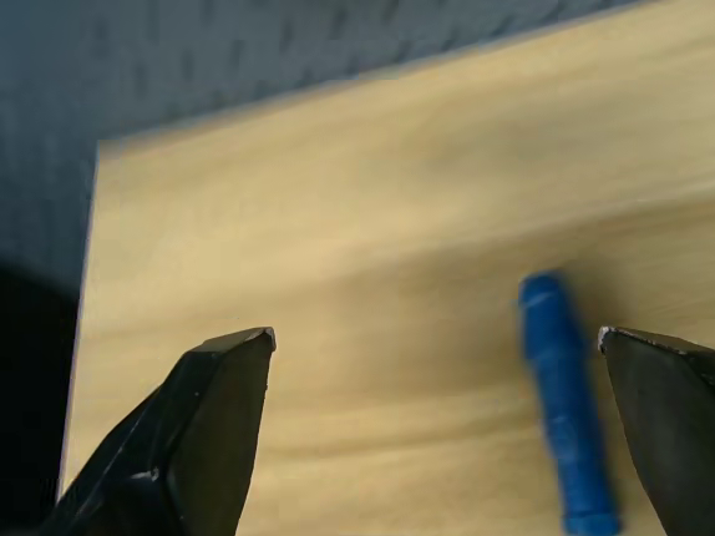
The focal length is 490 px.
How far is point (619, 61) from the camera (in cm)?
20.6
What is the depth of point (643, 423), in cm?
8.8
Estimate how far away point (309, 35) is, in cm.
21.7
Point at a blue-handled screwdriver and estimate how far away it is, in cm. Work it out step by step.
Pixel: (554, 343)
Edge pixels: (544, 426), (596, 414)
Span in the image = √((596 - 544)² + (426 - 414)²) = 53 px
Real span ≈ 1.6 cm
Depth = focal length · real span / span in the image = 490 · 1.6 / 53 = 14.8 cm
